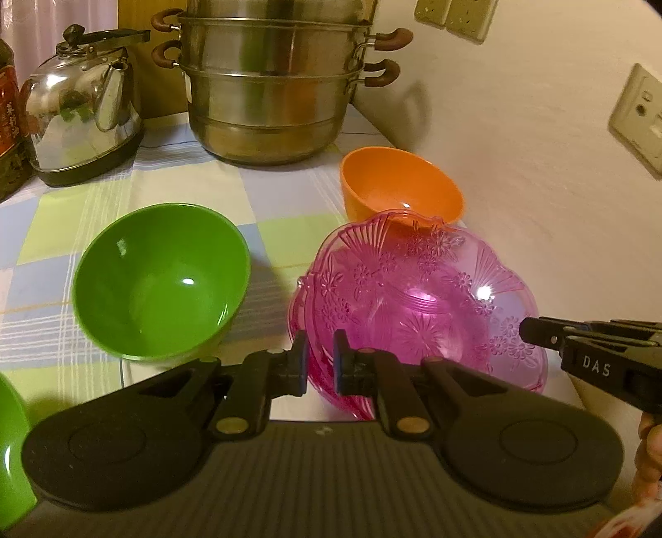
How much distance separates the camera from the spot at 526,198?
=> The camera is separated from the spot at 526,198 by 32.5 centimetres.
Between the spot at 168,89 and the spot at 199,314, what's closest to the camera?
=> Depth-wise, of the spot at 168,89 and the spot at 199,314, the nearer is the spot at 199,314.
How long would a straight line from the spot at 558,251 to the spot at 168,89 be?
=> A straight line from the spot at 558,251 to the spot at 168,89 would be 68.8 centimetres long.
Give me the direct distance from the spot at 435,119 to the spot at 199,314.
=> Measured in 3D, the distance from the spot at 435,119 to the spot at 199,314 is 44.7 centimetres.
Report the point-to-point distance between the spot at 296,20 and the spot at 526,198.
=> The vector from the spot at 296,20 to the spot at 526,198 has a length of 35.6 centimetres.
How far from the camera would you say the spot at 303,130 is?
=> The camera sees the spot at 303,130 at a depth of 39.7 centimetres.
